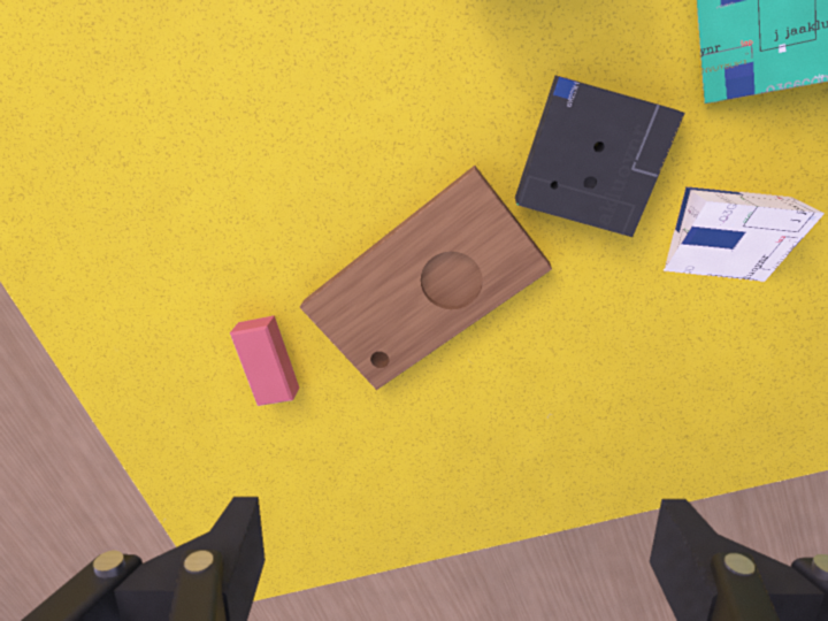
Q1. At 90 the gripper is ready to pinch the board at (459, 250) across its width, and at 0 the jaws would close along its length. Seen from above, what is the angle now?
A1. 40 deg

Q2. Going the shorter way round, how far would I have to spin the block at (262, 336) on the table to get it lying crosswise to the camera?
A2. 77 deg

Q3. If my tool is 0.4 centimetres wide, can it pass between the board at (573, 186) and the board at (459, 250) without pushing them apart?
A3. yes

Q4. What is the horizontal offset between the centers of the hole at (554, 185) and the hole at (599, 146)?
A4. 2.7 centimetres

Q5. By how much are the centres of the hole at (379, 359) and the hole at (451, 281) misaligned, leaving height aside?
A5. 6.4 centimetres

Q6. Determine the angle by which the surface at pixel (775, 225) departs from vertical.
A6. 55 deg

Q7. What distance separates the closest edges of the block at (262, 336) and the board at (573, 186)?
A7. 15.4 centimetres

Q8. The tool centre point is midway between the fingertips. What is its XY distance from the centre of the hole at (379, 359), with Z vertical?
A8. 9.2 centimetres

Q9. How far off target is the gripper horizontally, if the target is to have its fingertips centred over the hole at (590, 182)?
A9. 6.4 centimetres

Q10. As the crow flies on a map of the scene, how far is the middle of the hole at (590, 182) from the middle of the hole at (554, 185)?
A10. 1.7 centimetres

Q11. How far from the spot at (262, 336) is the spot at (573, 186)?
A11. 18.7 centimetres

